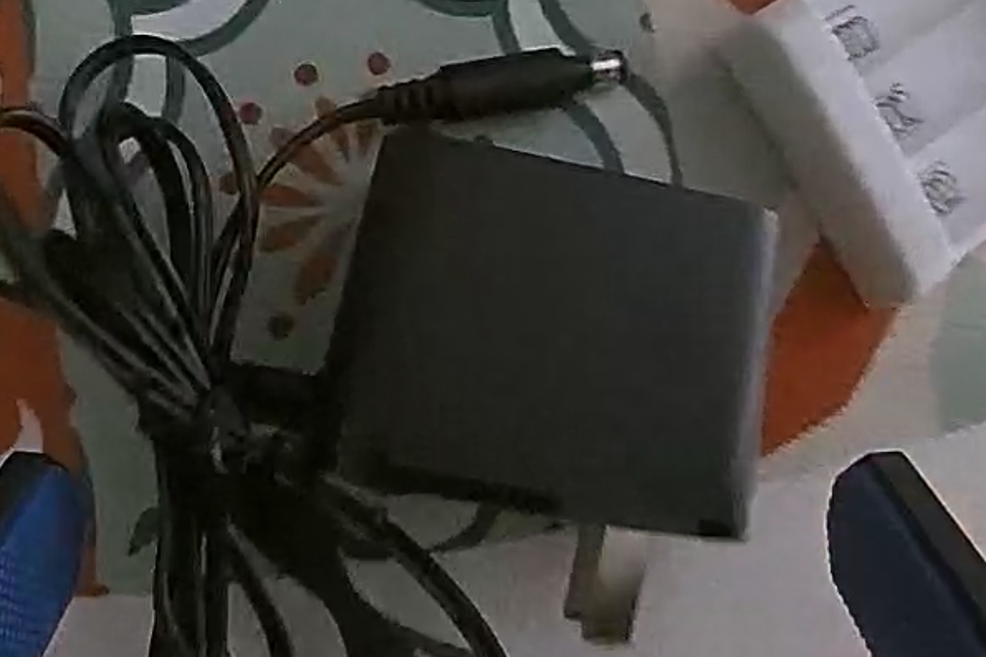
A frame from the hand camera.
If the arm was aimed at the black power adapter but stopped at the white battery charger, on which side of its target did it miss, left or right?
right
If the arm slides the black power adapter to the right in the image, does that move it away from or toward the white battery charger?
toward
